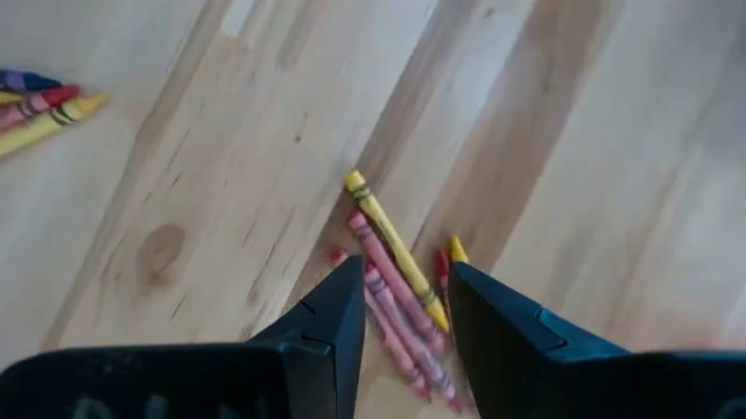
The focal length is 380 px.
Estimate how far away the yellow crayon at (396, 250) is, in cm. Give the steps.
Physical size ~ 9.4 cm
Edge pixels: (350, 175), (447, 331)
Apparent size = sqrt((447 - 350)**2 + (331 - 175)**2) = 184 px
Depth = focal length * physical size / apparent size = 380 * 9.4 / 184 = 19.4 cm
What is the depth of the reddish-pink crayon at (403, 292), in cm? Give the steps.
Physical size ~ 8.6 cm
Edge pixels: (351, 212), (442, 352)
Apparent size = sqrt((442 - 351)**2 + (352 - 212)**2) = 167 px
Depth = focal length * physical size / apparent size = 380 * 8.6 / 167 = 19.6 cm
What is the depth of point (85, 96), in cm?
17.5
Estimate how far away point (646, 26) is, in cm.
19.7
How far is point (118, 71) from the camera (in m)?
0.176
